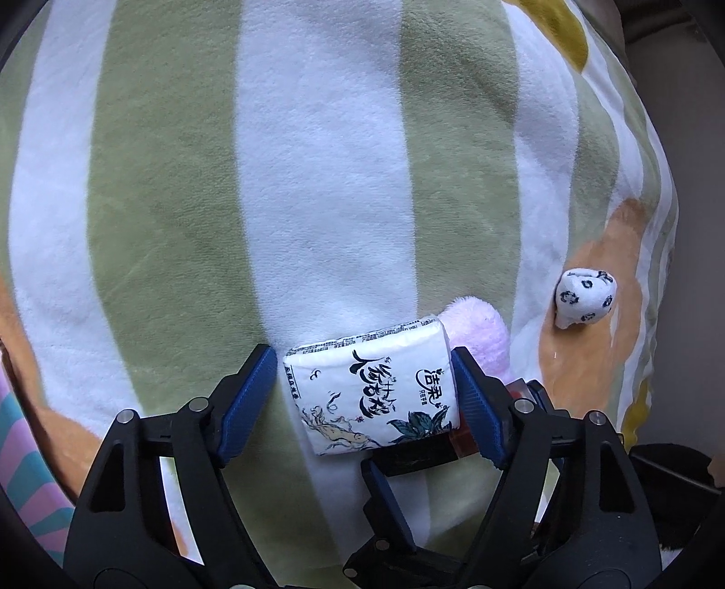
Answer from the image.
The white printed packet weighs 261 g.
Operator: camera to the point at <519, 179> longer than camera to the printed tissue pack at <371, 389>? True or false?
Robot: true
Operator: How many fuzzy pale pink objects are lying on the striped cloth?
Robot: One
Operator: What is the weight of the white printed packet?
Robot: 261 g
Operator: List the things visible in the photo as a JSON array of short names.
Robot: ["white printed packet", "fuzzy pale pink object", "small white object with dark markings", "dark reddish item", "striped cloth", "pink and teal striped item", "black gripper with blue pads"]
Operator: So how far away from us is the point at <140, 325> in this picture in millimetres? Leave out the unit.
Robot: 85
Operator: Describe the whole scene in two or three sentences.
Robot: A black gripper with blue pads is positioned around a white printed packet above a soft green and white striped cloth. A fuzzy pale pink object and a dark reddish item sit close to the packet, and a small white object with dark markings lies off to the right. The cloth also has some orange and yellow patches, and a pink and teal striped item shows at the left edge.
Operator: Tell me which of the point at <551, 329> and the green-and-white striped blanket at <180, 203> sits nearer to the lens.
Robot: green-and-white striped blanket at <180, 203>
